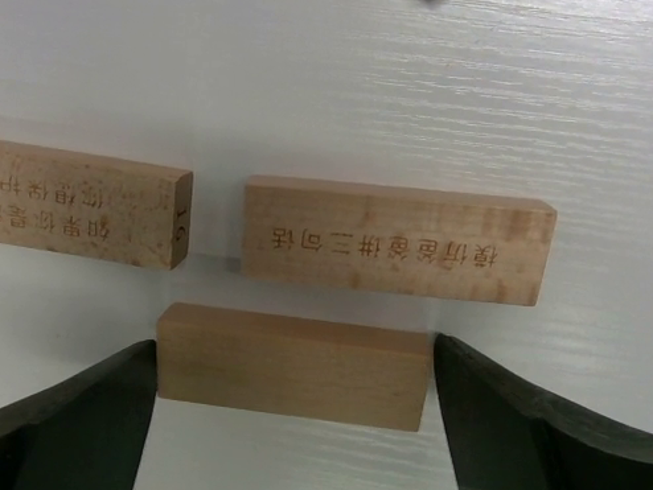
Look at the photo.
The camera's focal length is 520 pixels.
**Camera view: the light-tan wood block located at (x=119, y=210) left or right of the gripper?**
left

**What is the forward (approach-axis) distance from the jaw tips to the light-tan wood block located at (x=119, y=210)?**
18 millimeters

